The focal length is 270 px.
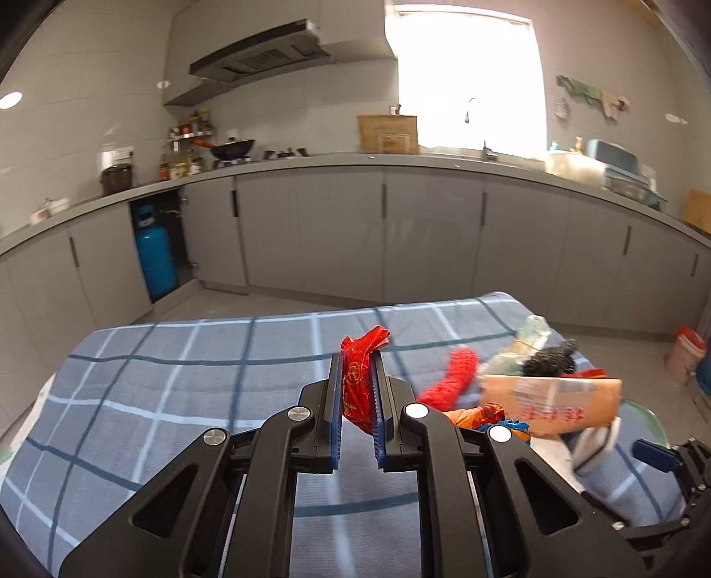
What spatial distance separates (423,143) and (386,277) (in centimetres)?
87.5

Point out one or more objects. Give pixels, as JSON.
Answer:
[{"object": "small pink bucket", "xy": [684, 355]}]

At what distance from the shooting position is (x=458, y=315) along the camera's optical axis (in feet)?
1.473

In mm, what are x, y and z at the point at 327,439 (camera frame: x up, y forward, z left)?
(-40, 67, 7)

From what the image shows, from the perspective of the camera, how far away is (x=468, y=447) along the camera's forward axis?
6.2 cm

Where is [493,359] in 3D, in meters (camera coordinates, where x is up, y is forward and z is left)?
(-0.084, 0.301, -0.174)

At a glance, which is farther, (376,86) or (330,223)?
(376,86)

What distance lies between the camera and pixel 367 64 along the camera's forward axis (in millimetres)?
1301

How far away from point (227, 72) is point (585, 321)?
107.41 inches

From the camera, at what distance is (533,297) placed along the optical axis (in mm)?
1104

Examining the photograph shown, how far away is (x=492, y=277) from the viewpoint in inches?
44.65

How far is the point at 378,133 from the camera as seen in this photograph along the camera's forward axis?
4.555ft

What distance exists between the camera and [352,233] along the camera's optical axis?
1.252m

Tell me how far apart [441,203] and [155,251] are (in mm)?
1645

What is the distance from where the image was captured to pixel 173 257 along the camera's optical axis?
1.582 meters

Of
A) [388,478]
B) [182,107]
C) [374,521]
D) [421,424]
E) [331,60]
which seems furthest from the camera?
[182,107]

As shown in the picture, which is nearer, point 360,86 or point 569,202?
point 569,202

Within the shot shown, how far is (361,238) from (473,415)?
1.128 meters
